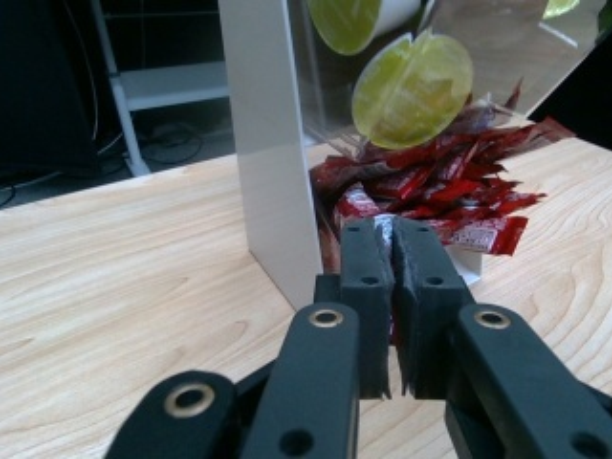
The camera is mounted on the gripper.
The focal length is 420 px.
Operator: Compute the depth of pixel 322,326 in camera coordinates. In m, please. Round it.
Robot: 0.07
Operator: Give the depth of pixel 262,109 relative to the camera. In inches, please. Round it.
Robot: 9
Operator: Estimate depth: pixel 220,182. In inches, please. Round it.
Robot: 17
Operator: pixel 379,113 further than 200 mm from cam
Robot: nope
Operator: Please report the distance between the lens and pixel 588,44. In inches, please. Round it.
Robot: 7
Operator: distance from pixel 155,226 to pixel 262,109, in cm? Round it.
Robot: 19
